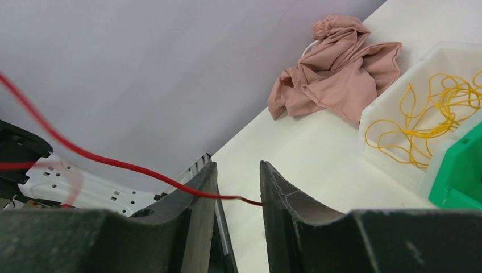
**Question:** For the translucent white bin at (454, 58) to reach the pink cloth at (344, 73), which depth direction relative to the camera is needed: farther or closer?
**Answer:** farther

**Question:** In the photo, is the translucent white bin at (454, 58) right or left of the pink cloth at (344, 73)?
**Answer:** right

